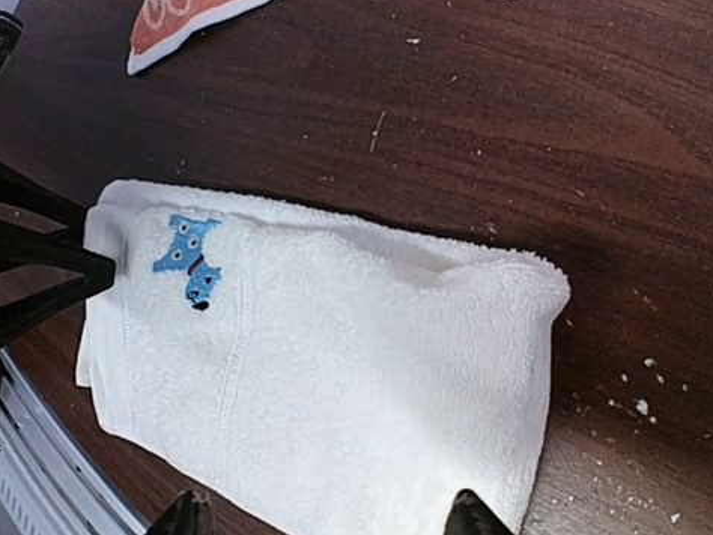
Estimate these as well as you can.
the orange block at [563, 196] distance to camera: Not in frame.
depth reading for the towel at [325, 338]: 19.4 centimetres.
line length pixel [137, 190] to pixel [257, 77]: 8.9 centimetres.
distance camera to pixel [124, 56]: 30.2 centimetres.
